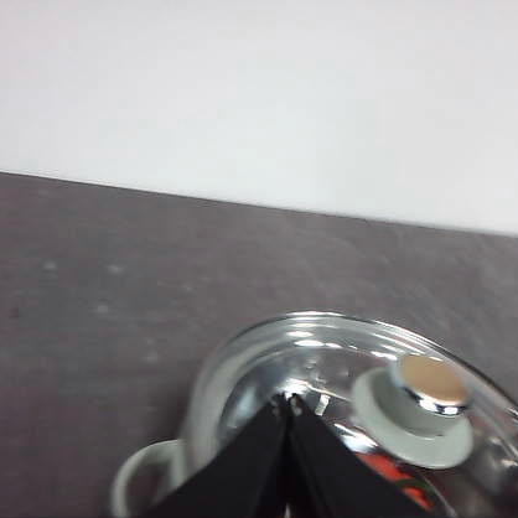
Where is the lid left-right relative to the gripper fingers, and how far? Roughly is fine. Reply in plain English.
Best guess: 7cm right.
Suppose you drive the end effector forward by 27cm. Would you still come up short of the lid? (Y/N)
N
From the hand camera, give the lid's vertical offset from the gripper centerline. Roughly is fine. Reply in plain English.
About 8cm down.
